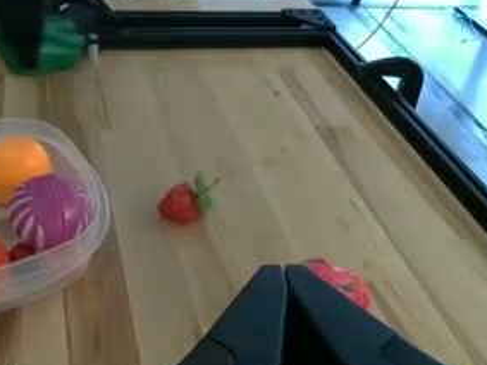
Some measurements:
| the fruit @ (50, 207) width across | 5.3 cm |
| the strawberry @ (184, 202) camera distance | 45.8 cm |
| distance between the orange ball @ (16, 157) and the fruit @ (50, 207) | 6.7 cm |
